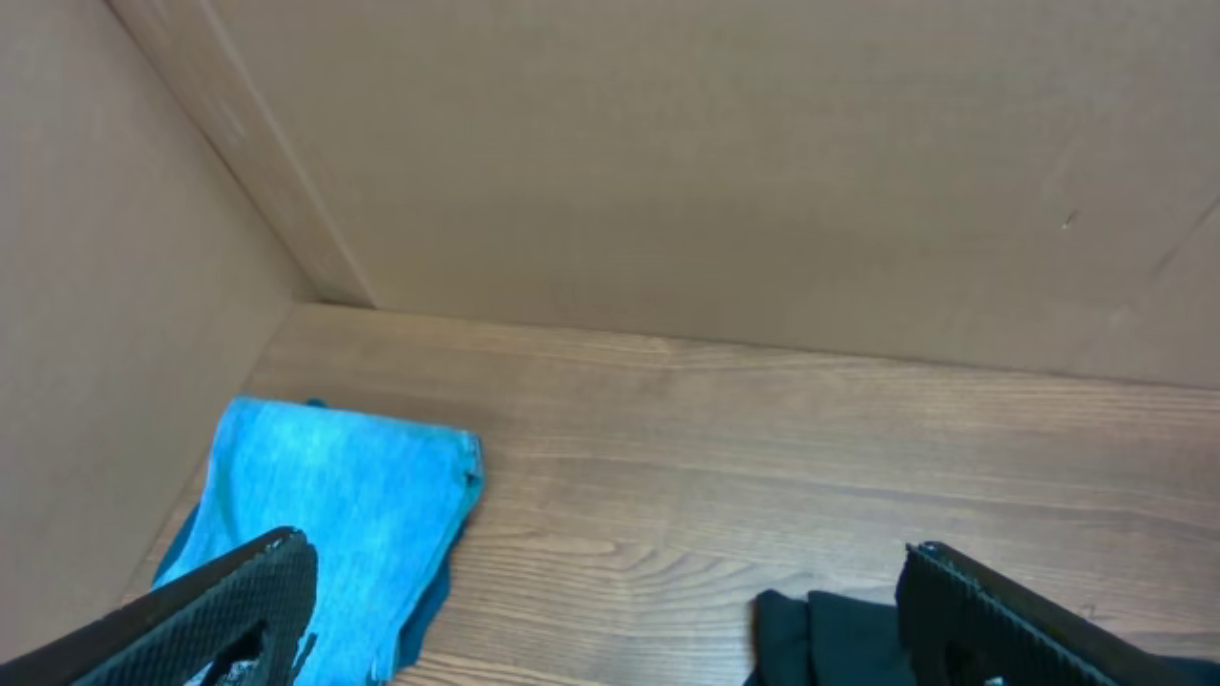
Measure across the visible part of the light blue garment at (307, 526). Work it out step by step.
Actual span ≈ 21.6 cm
Endpoints: (207, 485), (431, 577)
Span in the image = √((431 − 207)² + (577 − 485)²) = 242 px
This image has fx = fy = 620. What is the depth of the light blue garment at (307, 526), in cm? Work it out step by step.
Depth = focal length × actual span / span in the image = 620 × 21.6 / 242 = 55.3 cm
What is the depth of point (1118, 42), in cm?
40.5
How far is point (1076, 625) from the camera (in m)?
0.066
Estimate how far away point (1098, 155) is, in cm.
46.9
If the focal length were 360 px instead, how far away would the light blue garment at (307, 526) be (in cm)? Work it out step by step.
Depth = focal length × actual span / span in the image = 360 × 21.6 / 242 = 32.1 cm
